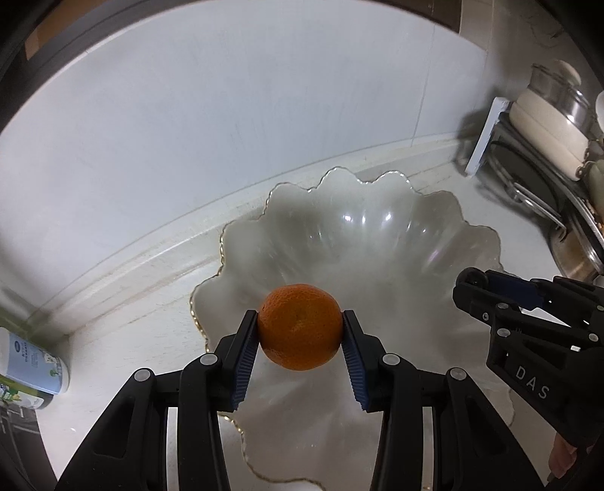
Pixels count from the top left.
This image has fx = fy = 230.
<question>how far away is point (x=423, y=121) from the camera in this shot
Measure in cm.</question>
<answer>26.1 cm</answer>
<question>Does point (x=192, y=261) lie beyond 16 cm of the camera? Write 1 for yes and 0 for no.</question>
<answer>1</answer>
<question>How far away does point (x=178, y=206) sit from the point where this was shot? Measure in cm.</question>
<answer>19.9 cm</answer>
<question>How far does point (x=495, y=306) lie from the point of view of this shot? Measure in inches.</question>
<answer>3.6 in</answer>
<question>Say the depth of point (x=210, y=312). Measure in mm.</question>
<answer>155 mm</answer>
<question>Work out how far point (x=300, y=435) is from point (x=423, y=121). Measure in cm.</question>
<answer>39.3 cm</answer>
